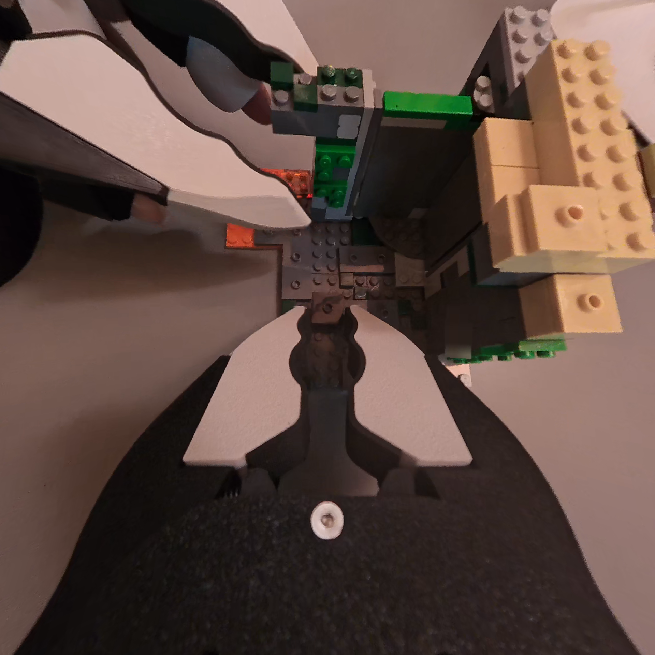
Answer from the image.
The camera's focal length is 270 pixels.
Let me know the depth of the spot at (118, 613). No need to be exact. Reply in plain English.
0.04 m from the camera.

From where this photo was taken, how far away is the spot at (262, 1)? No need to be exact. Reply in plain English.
Maybe 0.09 m.

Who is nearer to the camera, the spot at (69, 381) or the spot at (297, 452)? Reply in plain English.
The spot at (297, 452) is closest.

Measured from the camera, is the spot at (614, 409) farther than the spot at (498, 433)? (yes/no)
yes

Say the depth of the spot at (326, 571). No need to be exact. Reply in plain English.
The camera is 0.04 m from the spot at (326, 571).

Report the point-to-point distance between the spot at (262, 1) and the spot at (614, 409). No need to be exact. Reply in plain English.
Best guess: 0.25 m.

